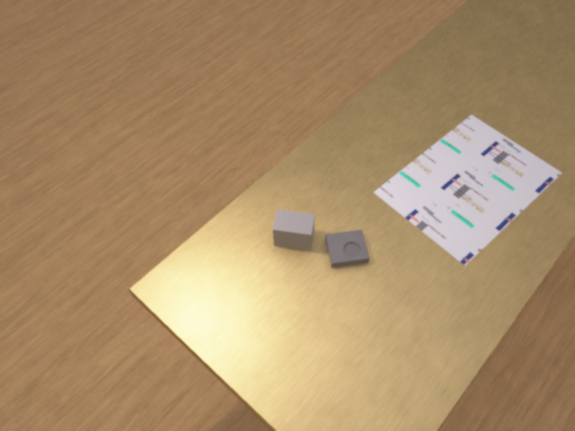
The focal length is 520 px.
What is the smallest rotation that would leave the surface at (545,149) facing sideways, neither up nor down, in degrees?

90°

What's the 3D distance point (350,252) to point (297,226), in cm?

10.2 centimeters

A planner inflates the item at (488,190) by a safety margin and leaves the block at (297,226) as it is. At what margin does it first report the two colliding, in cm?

14.1 centimeters

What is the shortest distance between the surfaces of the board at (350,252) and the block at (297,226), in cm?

2.1 centimeters

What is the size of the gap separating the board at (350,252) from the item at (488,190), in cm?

8.4 centimeters

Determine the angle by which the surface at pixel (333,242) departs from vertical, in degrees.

90°

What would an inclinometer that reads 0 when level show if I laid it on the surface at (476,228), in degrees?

0°

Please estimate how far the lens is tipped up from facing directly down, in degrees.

34°

